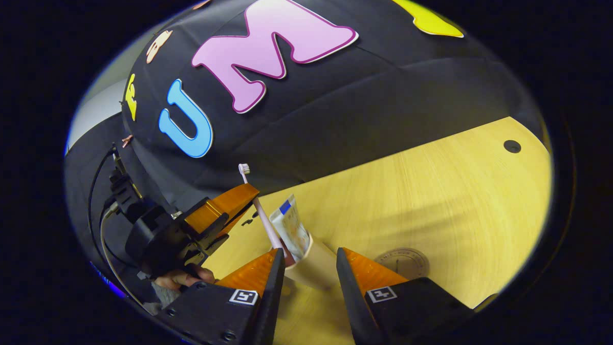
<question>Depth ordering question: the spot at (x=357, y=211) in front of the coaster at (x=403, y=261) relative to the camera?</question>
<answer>no</answer>
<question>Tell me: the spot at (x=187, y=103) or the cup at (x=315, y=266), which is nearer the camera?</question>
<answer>the cup at (x=315, y=266)</answer>
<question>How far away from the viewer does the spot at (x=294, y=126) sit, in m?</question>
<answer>0.400 m</answer>
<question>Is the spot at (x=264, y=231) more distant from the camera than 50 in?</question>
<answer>no</answer>
